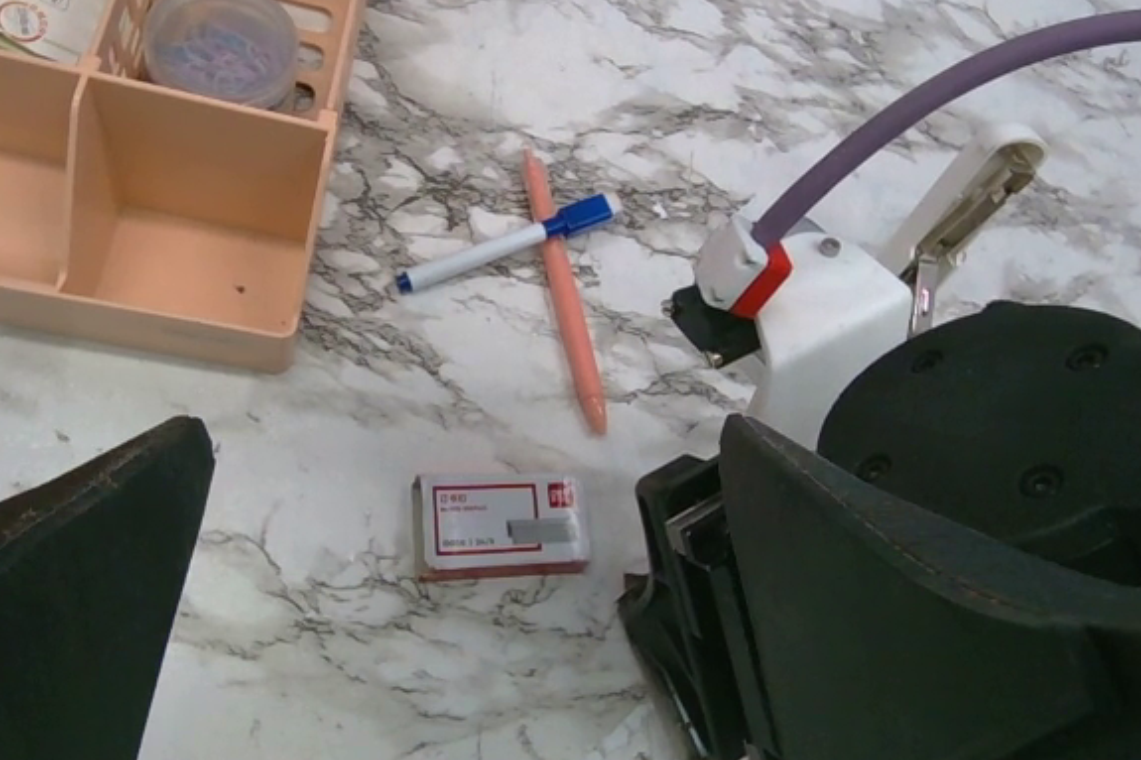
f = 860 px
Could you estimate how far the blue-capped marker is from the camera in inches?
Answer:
15.5 in
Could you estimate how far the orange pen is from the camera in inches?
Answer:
15.6 in
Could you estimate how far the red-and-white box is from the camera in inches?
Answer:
13.3 in
